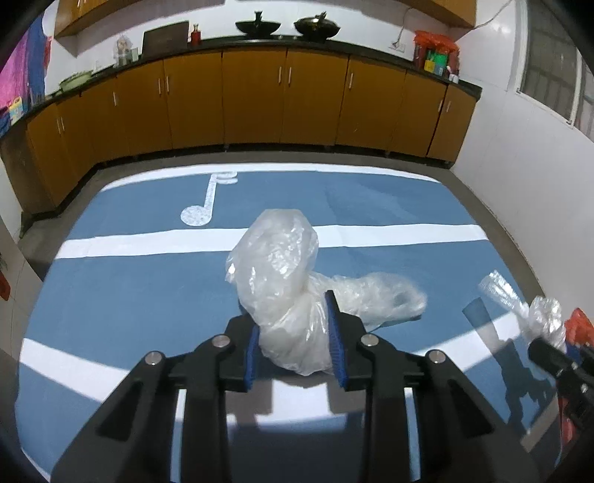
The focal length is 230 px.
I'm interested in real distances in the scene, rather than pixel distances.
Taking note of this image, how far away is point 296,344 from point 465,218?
1.022 feet

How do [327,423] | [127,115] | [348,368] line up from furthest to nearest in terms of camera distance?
[127,115] → [327,423] → [348,368]

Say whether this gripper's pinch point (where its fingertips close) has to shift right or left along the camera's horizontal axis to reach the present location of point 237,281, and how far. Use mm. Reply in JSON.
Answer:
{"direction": "left", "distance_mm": 29}

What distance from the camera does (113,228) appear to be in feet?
0.65

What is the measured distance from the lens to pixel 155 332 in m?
0.13

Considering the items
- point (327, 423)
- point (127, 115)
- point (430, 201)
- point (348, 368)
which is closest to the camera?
point (348, 368)

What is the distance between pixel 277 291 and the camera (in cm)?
9.9

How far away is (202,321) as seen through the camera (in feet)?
0.47

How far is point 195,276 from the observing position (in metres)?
0.17

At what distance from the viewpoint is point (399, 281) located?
6.13 inches

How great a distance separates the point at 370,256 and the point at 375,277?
4.9 cm

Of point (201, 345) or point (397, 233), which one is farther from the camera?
point (397, 233)

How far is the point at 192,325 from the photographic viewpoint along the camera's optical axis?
0.462 ft

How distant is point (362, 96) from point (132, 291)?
5.105ft

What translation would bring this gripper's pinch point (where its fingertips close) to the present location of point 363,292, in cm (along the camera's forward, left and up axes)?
(0.8, -4.3, 0.3)

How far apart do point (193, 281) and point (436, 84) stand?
6.060 ft

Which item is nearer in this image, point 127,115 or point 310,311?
point 310,311

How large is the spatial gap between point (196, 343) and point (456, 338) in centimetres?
20.1

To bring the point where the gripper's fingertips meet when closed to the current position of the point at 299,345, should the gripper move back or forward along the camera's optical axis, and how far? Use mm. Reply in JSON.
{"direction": "back", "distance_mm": 34}

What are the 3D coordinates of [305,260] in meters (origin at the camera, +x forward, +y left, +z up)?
(0.108, -0.004, -0.008)

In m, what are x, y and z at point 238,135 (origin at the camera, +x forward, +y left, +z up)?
(1.338, 0.377, 0.701)

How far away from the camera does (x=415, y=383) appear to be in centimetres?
6.1

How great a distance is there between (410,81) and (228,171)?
5.098 ft

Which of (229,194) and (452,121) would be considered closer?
(229,194)

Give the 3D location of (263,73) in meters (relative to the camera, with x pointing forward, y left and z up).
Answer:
(1.058, 0.193, 0.995)

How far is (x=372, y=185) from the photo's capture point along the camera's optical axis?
11.40 inches

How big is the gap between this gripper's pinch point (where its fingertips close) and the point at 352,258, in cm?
8.6
